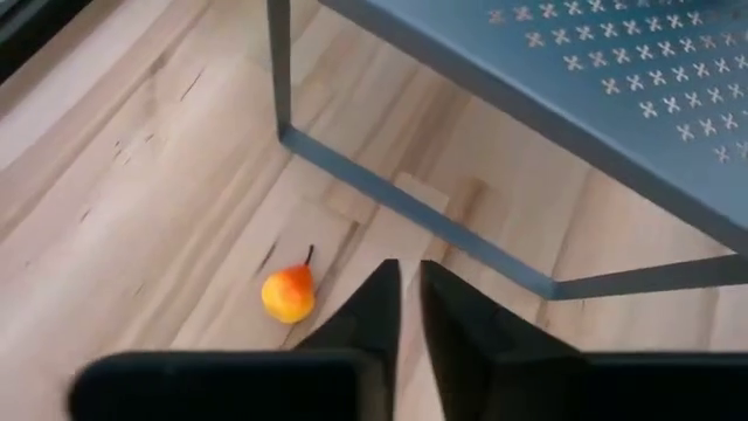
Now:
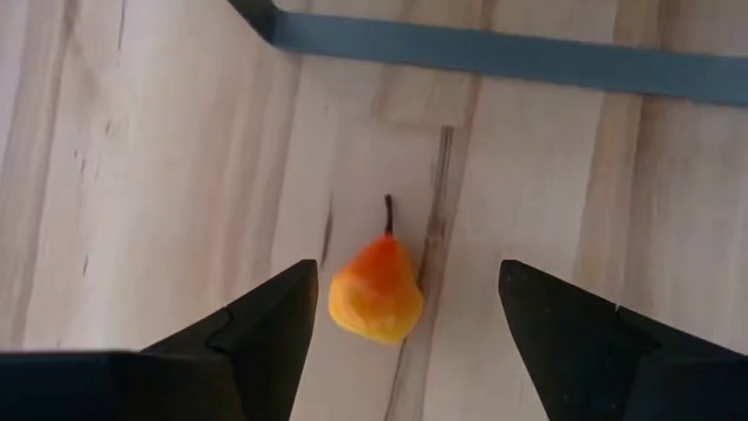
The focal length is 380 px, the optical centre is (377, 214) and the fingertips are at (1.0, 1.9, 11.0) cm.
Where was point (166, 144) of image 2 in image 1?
[188, 163]
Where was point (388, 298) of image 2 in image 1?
[299, 294]
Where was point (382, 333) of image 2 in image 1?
[288, 314]
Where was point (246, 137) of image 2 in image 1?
[242, 181]
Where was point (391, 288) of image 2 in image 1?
[302, 290]
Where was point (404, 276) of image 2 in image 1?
[309, 287]
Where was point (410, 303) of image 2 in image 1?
[308, 301]
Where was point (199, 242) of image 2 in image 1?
[181, 231]
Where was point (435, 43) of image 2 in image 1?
[364, 178]
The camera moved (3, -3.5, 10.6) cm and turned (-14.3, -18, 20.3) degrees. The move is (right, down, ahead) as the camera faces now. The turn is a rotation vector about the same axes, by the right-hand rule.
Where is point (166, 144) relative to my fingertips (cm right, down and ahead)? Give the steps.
Same point in image 1: (188, 163)
Lens distortion: small
Without the rotation = (188, 163) rotated by (14.3, 18, -20.3) degrees = (293, 120)
Parallax in x = 293 - 166 = 127 px
Pixels from centre = 293 - 377 = -84 px
Depth = (focal length * move right - pixels from centre * move ahead) / parallax = (380 * 3 - (-84) * 10.6) / 127 = (1140 - (-890.4)) / 127 = 2030.4 / 127 = 16.0 cm
Right of the camera = (x - centre x) * depth / focal length = (166 - 377) * 16.0 / 380 = -8.9 cm
Down from the camera = (y - centre y) * depth / focal length = (144 - 214) * 16.0 / 380 = -2.9 cm
From the fingertips = (right, down, depth) - fingertips = (-8.9, -2.9, 16.0) - (1.0, 1.9, 11.0) = (-9.9, -4.8, 5.0) cm
If I closed now, would that point be between the fingertips? no
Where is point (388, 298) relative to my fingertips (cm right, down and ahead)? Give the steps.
Same point in image 1: (299, 294)
Lens distortion: small
Without the rotation = (299, 294) rotated by (14.3, 18, -20.3) degrees = (433, 199)
Parallax in y = 199 - 298 = -99 px
Pixels from centre = 199 - 214 = -15 px
Depth = (focal length * move down - pixels from centre * move ahead) / parallax = (380 * (-3.5) - (-15) * 10.6) / (-99) = (-1330 - (-159)) / (-99) = -1171 / (-99) = 11.8 cm
Right of the camera = (x - centre x) * depth / focal length = (388 - 377) * 11.8 / 380 = 0.3 cm
Down from the camera = (y - centre y) * depth / focal length = (298 - 214) * 11.8 / 380 = 2.6 cm
From the fingertips = (right, down, depth) - fingertips = (0.3, 2.6, 11.8) - (1.0, 1.9, 11.0) = (-0.7, 0.7, 0.8) cm
If I closed now, would that point be between the fingertips? maybe
